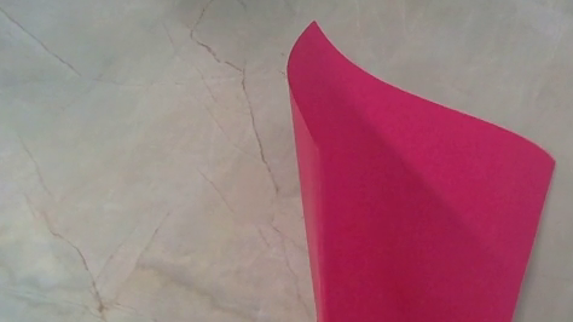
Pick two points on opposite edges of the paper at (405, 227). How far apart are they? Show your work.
Real size ≈ 7.2 cm
Edges: (304, 199), (526, 261)
Apparent size = sqrt((526 - 304)^2 + (261 - 199)^2) = 230 px
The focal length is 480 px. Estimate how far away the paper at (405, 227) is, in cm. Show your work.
Depth = focal length * real size / apparent size = 480 * 7.2 / 230 = 15.0 cm
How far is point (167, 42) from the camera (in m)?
0.203
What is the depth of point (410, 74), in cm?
18.0
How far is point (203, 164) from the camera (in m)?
0.171
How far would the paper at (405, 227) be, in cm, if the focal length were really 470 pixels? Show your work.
Depth = focal length * real size / apparent size = 470 * 7.2 / 230 = 14.7 cm
